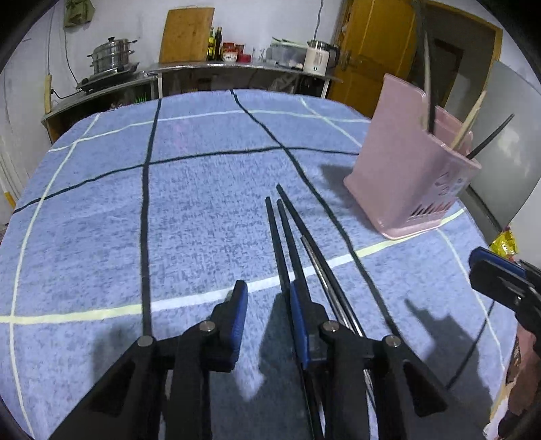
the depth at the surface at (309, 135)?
299 mm

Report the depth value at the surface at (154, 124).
271 mm

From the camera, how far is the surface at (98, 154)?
204 mm

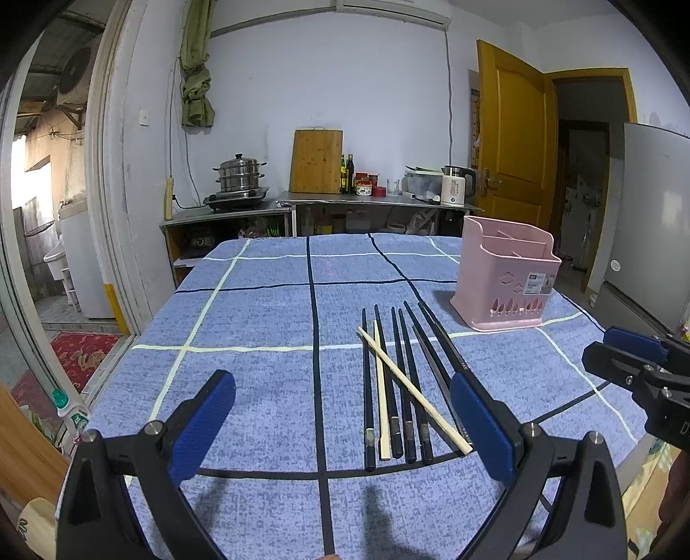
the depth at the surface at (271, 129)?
1455 mm

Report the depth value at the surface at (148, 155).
932 mm

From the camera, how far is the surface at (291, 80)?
1307 mm

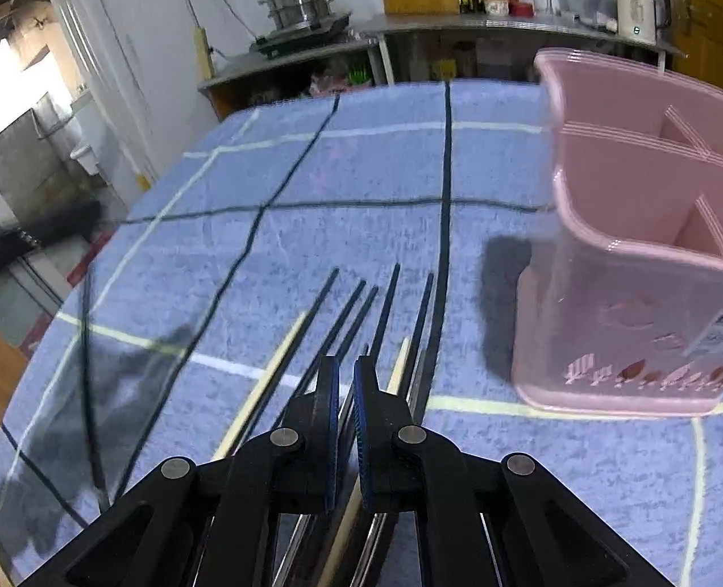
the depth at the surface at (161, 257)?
312 mm

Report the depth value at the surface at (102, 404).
210 mm

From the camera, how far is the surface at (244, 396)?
198 mm

